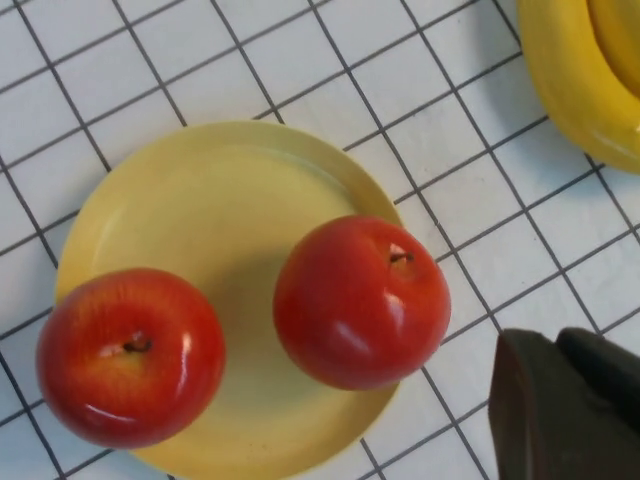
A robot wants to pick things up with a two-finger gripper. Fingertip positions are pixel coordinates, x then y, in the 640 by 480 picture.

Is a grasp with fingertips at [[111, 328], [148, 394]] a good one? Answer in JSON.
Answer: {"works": false, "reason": "too_narrow"}

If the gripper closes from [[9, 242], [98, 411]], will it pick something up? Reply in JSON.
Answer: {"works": false, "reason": "finger_hits_object"}

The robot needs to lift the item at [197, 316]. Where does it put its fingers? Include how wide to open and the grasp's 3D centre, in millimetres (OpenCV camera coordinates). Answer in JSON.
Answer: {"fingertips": [[120, 261], [160, 451]], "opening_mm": 90, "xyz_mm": [-82, 50, 283]}

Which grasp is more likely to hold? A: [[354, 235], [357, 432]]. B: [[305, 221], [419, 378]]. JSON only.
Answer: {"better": "B", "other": "finger_hits_object"}

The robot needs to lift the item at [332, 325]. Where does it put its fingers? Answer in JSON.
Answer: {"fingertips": [[334, 208], [385, 396]]}

